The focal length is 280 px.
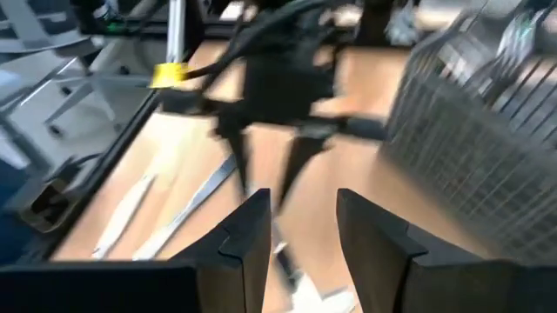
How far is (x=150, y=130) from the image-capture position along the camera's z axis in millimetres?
425

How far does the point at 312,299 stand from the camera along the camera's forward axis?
0.856 ft

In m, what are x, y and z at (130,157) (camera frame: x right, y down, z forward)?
(-0.204, 0.004, 0.390)

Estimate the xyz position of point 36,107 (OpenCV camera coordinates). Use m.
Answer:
(-1.590, -0.316, 1.841)

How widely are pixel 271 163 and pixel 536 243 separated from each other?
0.884 feet

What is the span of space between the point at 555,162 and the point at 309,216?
21.1cm

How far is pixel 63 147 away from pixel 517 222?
6.368 ft

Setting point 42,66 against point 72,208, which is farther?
point 42,66

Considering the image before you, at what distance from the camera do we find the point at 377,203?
327mm

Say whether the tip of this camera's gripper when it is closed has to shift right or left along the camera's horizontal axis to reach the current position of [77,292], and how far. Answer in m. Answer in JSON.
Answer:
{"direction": "left", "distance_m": 0.035}

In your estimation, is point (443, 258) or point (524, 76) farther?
point (524, 76)

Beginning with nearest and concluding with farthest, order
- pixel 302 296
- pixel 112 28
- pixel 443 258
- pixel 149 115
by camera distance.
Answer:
pixel 443 258, pixel 302 296, pixel 149 115, pixel 112 28

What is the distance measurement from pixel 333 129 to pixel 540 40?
7.69 inches

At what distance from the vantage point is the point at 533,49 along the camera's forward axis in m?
0.241

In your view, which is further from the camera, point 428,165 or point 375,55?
point 375,55

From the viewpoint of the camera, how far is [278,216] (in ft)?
1.049

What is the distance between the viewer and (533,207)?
0.729 ft

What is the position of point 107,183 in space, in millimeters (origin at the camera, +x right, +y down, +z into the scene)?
(-219, 37, 362)

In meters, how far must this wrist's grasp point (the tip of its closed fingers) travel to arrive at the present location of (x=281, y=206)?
0.147

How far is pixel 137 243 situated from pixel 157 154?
13.1 centimetres

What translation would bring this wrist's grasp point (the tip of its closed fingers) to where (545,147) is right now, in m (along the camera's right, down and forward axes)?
(0.183, -0.024, 0.093)

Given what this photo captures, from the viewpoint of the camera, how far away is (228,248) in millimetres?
62

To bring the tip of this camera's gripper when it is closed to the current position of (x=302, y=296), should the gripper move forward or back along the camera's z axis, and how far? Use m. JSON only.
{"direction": "forward", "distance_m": 0.154}

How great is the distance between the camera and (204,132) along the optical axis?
1.367 feet

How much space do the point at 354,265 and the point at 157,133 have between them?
1.297 feet

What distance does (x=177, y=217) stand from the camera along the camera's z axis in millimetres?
322

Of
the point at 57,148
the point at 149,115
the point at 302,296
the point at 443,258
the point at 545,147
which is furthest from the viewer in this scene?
the point at 57,148
